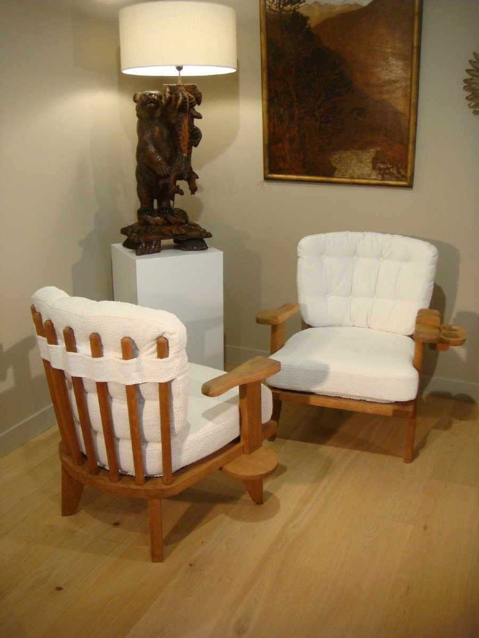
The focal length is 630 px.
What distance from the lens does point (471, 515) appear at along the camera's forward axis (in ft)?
7.72

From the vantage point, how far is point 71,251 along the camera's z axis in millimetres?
3074

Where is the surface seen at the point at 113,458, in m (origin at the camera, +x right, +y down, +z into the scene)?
(-0.40, 0.45, 2.01)

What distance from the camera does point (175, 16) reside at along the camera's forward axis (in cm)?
257

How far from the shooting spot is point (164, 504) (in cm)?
241

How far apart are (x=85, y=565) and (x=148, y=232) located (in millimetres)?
1535

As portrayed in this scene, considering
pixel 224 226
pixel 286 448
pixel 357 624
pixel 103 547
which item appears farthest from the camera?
pixel 224 226

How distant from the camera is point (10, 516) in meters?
2.34

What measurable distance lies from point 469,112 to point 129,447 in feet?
7.23

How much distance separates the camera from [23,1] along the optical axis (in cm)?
263

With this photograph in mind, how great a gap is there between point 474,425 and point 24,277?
7.34ft

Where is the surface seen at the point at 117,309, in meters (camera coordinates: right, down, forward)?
(-0.36, -0.03, 1.84)

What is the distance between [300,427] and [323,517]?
2.34ft

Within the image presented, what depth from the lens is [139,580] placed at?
202 cm

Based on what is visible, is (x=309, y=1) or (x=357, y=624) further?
(x=309, y=1)

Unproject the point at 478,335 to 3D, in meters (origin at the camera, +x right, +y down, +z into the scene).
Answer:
(1.22, 0.09, 3.20)

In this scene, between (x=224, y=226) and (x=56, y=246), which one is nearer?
(x=56, y=246)

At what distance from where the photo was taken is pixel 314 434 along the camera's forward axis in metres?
2.96

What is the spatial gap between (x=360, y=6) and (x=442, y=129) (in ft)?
2.30

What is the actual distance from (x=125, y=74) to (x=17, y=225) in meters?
1.13

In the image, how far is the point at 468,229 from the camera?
10.2 feet

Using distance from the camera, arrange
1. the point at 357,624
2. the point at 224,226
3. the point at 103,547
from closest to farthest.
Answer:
the point at 357,624 → the point at 103,547 → the point at 224,226
